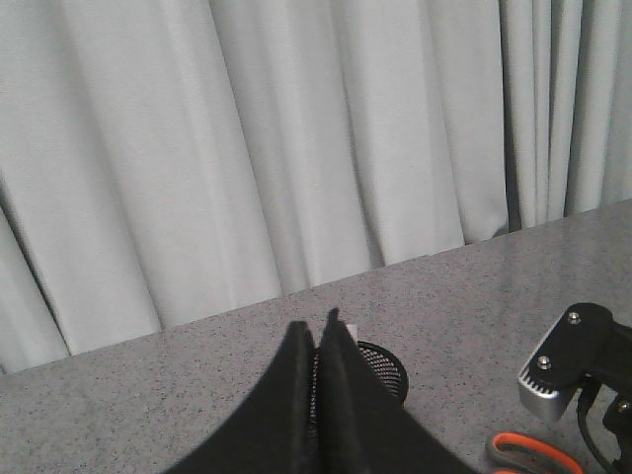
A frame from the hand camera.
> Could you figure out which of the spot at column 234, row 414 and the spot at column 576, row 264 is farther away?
the spot at column 576, row 264
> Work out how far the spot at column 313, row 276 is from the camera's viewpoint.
26.3 inches
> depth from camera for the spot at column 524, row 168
29.4 inches
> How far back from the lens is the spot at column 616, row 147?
31.5 inches
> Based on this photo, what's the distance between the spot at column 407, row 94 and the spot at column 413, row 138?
2.3 inches
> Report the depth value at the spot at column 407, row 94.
24.1 inches
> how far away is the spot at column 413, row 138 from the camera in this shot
25.0 inches
